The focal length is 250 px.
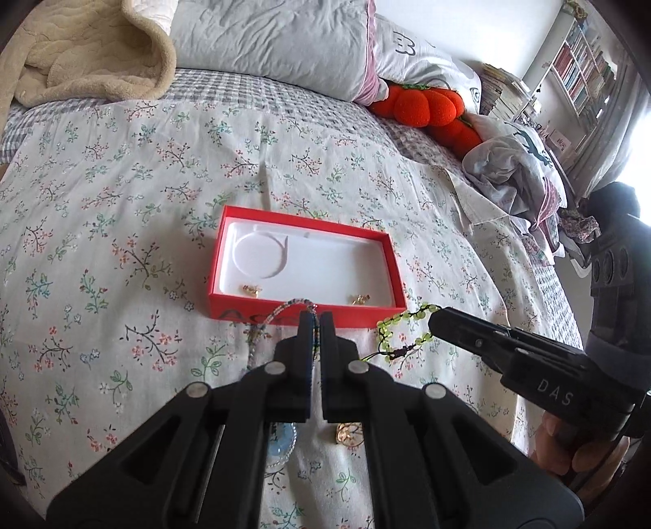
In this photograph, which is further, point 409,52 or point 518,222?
point 409,52

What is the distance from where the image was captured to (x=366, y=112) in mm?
690

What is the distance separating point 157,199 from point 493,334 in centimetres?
35.4

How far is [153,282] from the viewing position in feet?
0.670

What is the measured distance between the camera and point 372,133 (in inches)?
20.84

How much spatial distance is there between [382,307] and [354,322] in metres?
0.038

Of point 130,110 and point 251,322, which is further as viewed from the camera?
point 130,110

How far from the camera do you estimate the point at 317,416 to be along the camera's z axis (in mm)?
190

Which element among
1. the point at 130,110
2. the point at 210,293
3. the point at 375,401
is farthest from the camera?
the point at 130,110

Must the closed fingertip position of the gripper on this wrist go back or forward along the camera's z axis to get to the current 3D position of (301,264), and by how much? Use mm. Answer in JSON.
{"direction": "forward", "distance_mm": 109}

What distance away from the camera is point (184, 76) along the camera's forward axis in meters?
0.425

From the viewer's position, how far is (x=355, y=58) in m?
0.503

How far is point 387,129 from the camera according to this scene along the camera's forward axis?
0.693 metres

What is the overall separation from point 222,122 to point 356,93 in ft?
1.420

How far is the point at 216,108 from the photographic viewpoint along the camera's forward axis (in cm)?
34.8

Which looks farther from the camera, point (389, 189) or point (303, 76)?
point (303, 76)

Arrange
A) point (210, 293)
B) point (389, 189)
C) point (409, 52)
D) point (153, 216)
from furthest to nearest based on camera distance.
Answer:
1. point (409, 52)
2. point (389, 189)
3. point (153, 216)
4. point (210, 293)

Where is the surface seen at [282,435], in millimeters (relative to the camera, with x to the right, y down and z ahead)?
(-27, 153, 174)

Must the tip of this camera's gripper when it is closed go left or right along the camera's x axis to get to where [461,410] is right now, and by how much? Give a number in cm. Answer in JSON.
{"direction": "right", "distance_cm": 4.3}

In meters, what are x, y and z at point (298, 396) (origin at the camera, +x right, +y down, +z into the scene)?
(-0.005, 0.043, 0.069)

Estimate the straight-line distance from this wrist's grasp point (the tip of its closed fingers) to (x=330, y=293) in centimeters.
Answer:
10.3

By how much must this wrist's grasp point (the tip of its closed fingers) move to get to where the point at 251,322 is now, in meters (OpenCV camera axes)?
(-0.059, 0.027, 0.095)

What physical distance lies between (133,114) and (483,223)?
73.7 centimetres

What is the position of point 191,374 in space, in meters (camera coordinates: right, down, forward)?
(-0.104, 0.100, 0.179)

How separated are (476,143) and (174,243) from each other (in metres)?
0.917

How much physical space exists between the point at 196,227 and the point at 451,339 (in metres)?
0.260

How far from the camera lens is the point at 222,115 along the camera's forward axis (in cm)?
35.0
